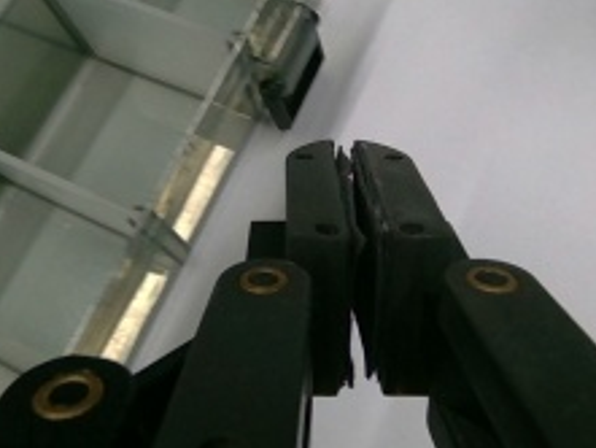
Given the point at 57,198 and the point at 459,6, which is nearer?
the point at 57,198

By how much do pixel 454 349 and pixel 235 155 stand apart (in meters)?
0.112

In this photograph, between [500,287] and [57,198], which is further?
[57,198]

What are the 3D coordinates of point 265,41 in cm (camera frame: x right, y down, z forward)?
(-0.8, -4.6, 14.6)

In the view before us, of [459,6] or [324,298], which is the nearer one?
[324,298]

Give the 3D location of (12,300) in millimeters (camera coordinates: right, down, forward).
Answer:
(-82, 22, 170)

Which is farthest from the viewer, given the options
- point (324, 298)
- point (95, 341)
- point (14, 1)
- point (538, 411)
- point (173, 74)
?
point (173, 74)

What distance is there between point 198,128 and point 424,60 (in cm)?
8.3

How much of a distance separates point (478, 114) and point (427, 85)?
0.71 inches

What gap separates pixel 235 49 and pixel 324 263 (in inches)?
3.04

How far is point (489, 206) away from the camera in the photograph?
166 millimetres

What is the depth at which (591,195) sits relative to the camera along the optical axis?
164mm

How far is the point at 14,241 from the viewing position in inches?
6.89

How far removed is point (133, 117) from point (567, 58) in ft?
0.448

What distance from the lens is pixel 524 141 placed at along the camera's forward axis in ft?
0.559

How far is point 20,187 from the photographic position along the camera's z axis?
0.178 metres

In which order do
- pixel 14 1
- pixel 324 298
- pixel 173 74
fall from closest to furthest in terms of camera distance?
pixel 324 298, pixel 14 1, pixel 173 74

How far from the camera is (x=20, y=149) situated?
178mm

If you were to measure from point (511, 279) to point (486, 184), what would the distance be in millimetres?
102

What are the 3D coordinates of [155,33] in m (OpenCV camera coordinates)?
(-0.038, -0.051, 0.154)

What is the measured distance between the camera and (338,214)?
8.3 centimetres

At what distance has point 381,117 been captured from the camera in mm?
177

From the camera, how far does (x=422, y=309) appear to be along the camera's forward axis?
3.06 inches
